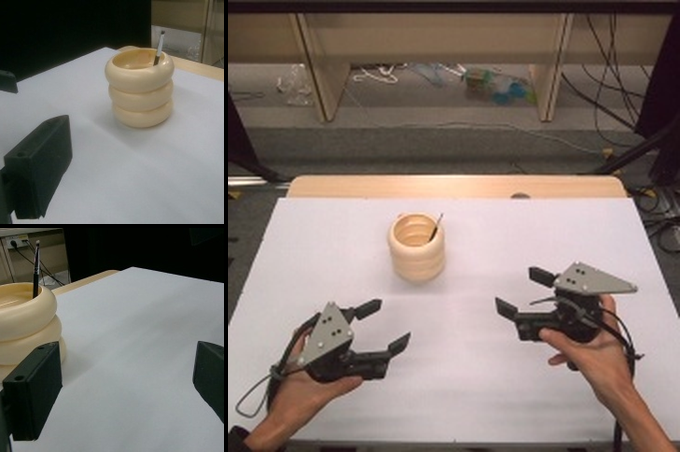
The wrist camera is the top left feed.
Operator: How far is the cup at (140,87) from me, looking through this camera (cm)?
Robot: 27.2
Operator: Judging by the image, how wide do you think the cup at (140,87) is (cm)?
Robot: 9.7
